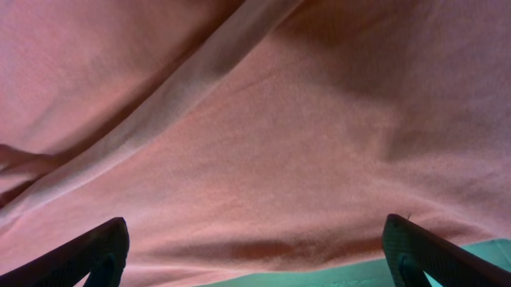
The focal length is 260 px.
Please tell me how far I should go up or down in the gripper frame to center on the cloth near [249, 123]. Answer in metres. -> Up by 0.025 metres
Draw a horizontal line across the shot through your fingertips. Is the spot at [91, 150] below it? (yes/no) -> No
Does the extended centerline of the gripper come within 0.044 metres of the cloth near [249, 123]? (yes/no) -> Yes
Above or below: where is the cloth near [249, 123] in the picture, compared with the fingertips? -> Above
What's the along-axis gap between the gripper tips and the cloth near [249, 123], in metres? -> 0.051 metres
